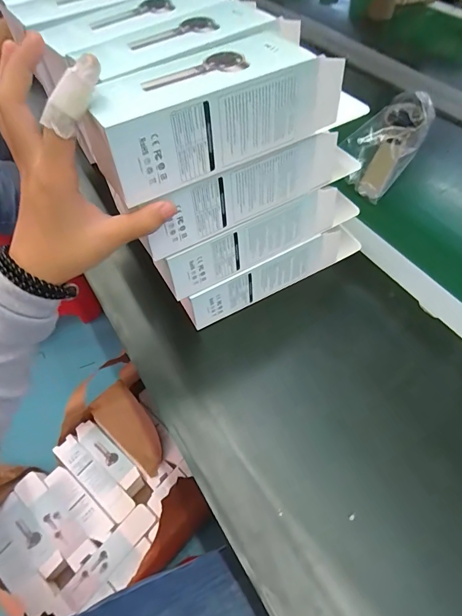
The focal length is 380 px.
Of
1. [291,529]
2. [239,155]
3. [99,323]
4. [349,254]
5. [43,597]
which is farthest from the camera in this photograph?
[99,323]

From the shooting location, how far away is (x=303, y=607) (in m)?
0.283

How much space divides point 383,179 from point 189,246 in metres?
0.343

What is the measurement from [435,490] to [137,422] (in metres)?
0.820

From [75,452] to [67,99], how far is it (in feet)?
3.237

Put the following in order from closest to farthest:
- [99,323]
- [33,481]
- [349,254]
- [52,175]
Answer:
[52,175] < [349,254] < [33,481] < [99,323]

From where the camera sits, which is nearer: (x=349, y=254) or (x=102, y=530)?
(x=349, y=254)

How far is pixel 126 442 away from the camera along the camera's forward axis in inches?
39.51

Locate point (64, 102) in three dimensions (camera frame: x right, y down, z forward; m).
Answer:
(-0.097, -0.119, 0.219)

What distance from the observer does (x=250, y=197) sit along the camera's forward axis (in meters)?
0.323

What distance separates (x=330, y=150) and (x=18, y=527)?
1053 mm

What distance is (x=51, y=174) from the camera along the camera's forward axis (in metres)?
0.232

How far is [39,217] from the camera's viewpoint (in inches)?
10.00

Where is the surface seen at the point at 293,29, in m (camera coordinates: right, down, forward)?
(0.054, -0.238, 0.324)

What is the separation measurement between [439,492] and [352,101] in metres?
0.345

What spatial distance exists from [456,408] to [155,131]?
0.359 m

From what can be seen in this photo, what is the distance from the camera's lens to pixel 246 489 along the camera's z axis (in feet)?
1.091

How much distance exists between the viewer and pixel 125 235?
0.889 ft

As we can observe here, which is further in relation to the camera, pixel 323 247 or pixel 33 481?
pixel 33 481

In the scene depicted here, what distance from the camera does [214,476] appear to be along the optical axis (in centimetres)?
33.7

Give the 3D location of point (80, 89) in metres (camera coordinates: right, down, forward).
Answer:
(-0.087, -0.126, 0.218)

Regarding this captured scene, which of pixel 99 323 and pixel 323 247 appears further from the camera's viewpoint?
pixel 99 323

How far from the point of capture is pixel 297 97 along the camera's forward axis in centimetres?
27.9
